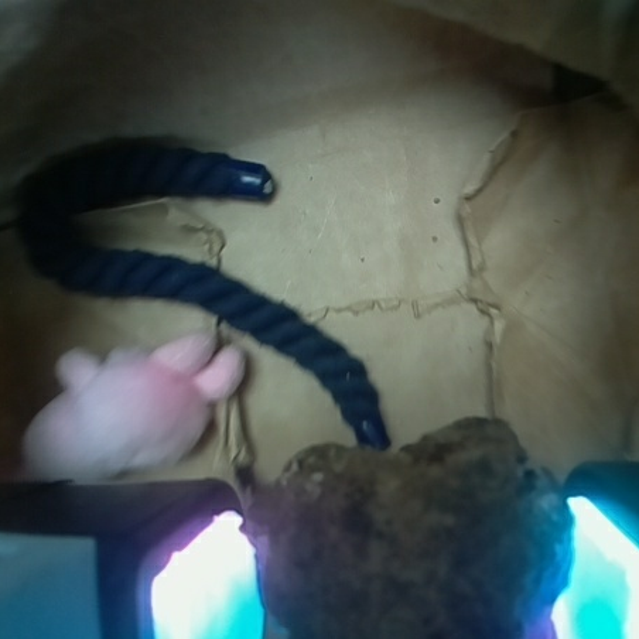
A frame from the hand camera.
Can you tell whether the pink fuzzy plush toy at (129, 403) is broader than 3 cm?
yes
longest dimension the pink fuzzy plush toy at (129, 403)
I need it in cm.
6.9 cm
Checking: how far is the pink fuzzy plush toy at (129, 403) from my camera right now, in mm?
149 mm
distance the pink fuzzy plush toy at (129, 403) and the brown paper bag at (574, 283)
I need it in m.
0.169 m
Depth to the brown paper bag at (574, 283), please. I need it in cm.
18.4 cm
